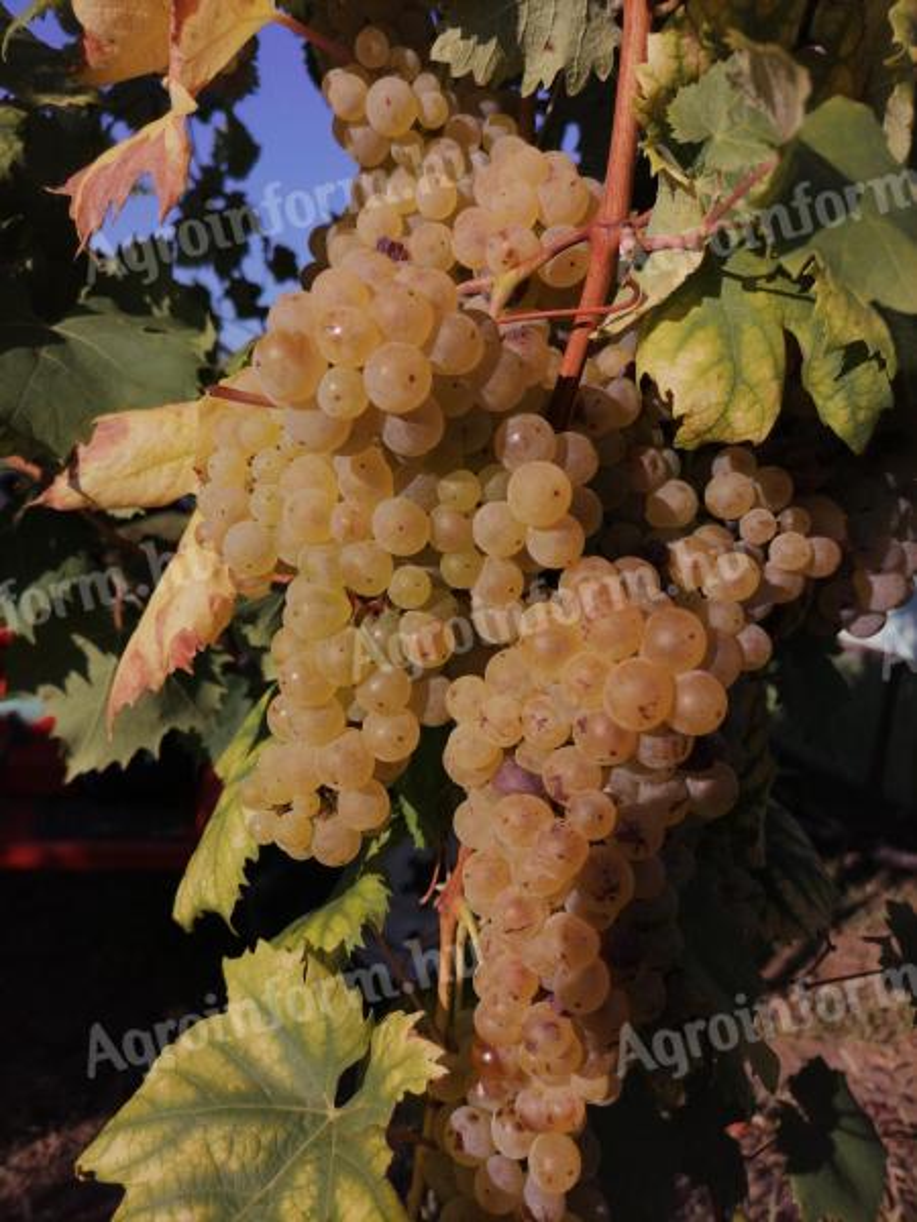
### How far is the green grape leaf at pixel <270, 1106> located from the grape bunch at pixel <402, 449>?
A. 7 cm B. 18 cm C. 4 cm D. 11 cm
B

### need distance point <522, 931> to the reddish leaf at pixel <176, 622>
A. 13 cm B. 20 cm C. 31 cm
A

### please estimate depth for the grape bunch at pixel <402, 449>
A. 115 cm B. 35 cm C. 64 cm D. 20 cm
B

